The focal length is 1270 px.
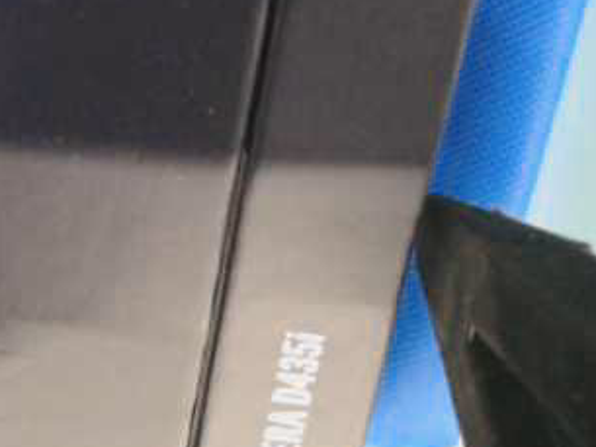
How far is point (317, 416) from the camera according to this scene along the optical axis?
0.154 m

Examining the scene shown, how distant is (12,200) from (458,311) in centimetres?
5.0

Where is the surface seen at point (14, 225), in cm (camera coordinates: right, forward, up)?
(-3.2, 14.0, 0.0)

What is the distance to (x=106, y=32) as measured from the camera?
0.128m

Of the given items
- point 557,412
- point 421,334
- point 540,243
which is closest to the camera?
point 557,412

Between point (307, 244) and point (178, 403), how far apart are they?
0.086 feet

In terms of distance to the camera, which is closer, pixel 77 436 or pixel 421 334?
pixel 77 436

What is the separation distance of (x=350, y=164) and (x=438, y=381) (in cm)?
12.3

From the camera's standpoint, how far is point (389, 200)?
5.51 inches

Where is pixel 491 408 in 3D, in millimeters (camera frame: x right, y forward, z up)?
(20, 132, -19)

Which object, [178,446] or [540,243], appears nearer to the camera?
[540,243]

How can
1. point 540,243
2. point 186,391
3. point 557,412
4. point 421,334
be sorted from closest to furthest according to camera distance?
1. point 557,412
2. point 540,243
3. point 186,391
4. point 421,334

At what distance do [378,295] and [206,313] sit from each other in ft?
0.065

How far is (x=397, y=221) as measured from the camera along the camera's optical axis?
141 mm

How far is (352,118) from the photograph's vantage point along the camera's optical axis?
0.443 ft

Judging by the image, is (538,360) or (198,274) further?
(198,274)

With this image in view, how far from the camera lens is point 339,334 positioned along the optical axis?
0.487 feet

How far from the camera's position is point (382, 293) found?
146 millimetres

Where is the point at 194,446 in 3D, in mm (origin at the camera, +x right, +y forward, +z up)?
(-13, 157, -27)

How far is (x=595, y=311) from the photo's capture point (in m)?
0.110

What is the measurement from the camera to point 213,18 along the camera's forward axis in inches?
5.02

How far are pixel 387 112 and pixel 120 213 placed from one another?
0.031 meters

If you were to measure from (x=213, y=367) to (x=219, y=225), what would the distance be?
0.020 meters
